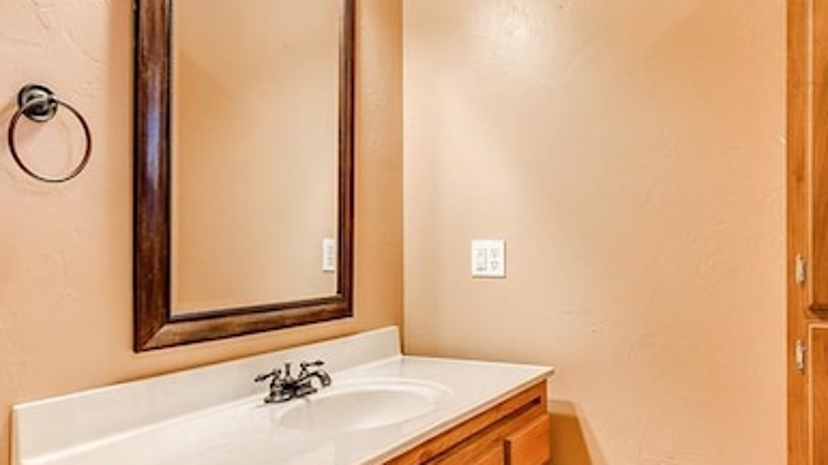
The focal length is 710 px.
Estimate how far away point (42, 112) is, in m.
1.28
